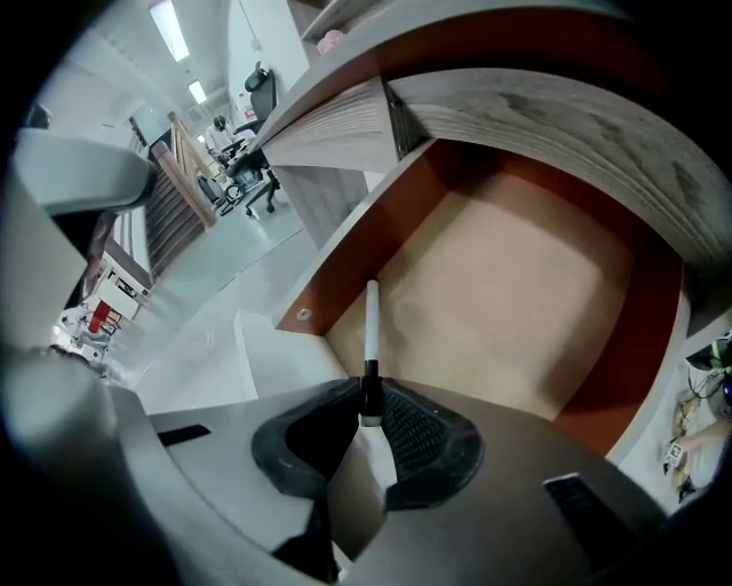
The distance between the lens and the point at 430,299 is 124 mm.
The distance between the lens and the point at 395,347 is 127 mm.
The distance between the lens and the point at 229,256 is 1023 mm.
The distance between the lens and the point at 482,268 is 110 mm.
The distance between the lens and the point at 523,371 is 78 mm.
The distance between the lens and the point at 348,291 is 146 mm.
